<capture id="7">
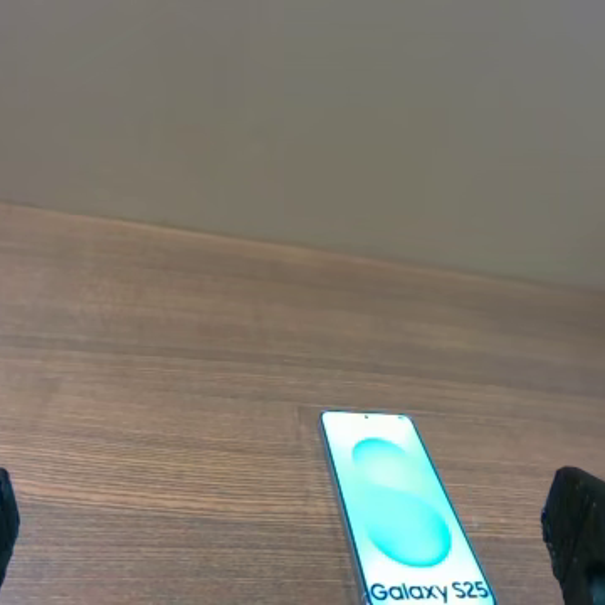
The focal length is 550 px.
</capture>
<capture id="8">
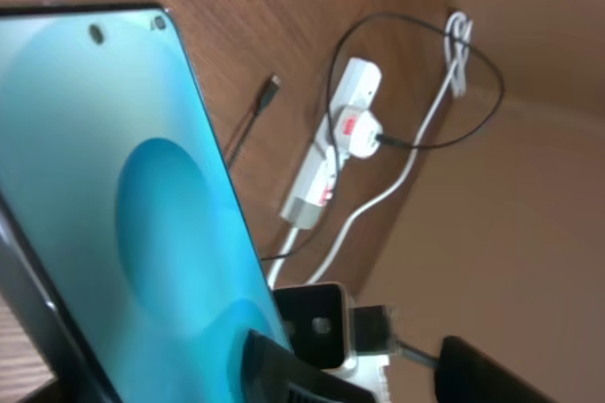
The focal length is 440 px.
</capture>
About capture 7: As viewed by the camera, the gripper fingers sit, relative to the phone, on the left.
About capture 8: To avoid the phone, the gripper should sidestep right.
